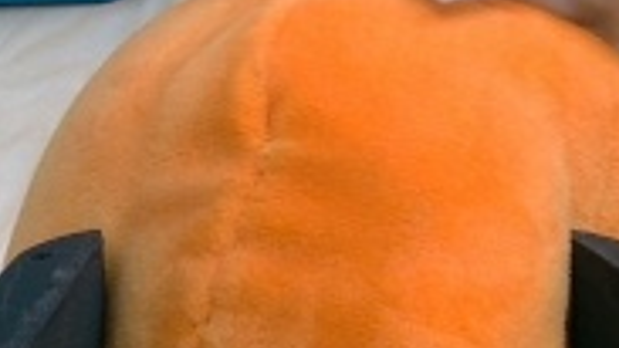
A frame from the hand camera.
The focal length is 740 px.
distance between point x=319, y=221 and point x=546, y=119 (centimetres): 3
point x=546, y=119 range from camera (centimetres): 9
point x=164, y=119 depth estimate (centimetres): 9
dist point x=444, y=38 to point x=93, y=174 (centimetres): 5
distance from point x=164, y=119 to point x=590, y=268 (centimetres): 5
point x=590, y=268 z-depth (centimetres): 9
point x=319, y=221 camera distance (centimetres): 8
